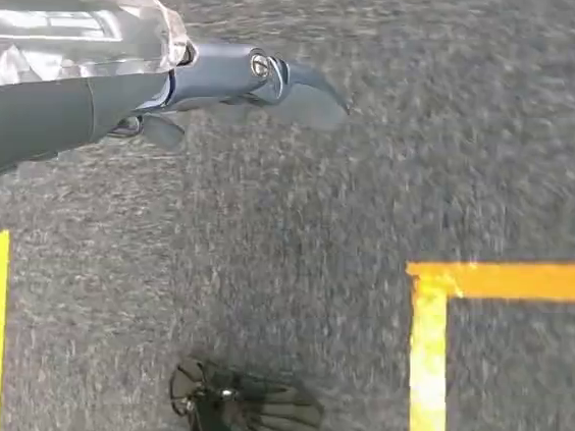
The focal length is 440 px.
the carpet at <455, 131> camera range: 26.1 cm
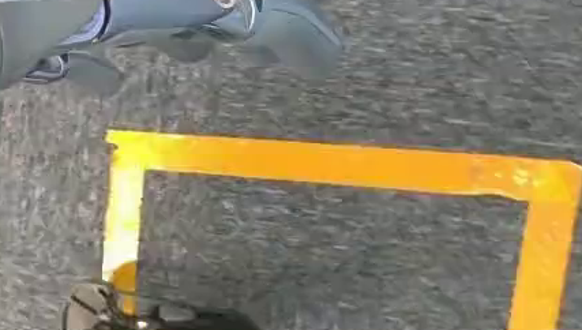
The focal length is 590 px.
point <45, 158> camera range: 28.2 cm
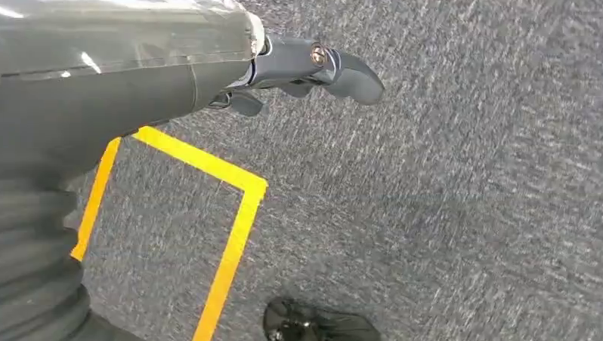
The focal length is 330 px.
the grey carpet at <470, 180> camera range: 24.4 cm
